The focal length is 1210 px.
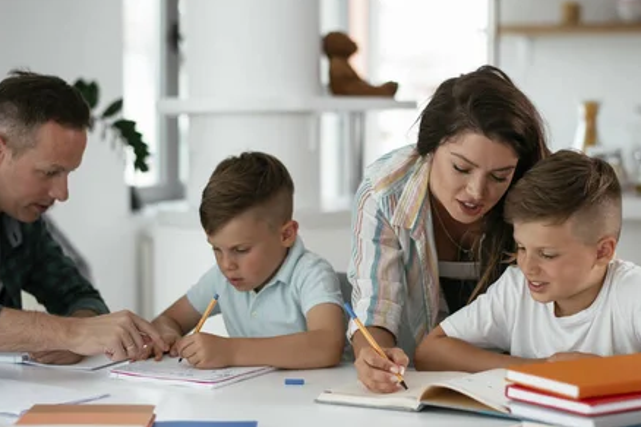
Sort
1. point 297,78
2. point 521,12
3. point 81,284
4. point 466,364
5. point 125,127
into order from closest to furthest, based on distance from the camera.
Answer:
point 466,364
point 81,284
point 125,127
point 297,78
point 521,12

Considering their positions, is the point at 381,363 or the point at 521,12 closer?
the point at 381,363

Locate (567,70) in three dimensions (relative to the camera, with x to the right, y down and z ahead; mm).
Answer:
(1325, -766, 6500)

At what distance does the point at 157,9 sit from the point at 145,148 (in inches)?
93.4

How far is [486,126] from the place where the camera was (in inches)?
79.3

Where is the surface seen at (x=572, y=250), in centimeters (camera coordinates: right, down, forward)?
(39, 6, 185)

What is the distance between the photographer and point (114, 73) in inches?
185

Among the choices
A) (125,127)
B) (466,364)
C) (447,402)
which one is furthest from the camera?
(125,127)

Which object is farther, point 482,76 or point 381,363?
point 482,76

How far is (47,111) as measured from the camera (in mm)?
2256

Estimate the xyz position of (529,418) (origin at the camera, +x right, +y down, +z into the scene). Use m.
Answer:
(0.25, 0.25, 1.46)

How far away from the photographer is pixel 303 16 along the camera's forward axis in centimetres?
378

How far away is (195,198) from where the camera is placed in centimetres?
386

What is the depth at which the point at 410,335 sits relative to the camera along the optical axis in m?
2.21

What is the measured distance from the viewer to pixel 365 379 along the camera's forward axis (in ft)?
5.65

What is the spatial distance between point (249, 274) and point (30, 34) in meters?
2.40

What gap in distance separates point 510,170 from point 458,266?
25 centimetres

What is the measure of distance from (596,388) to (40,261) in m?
1.45

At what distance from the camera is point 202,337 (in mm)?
1952

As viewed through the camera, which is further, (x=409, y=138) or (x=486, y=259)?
(x=409, y=138)

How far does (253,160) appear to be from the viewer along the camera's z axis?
227cm

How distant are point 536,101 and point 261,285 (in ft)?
15.0

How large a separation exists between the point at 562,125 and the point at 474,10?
84 centimetres
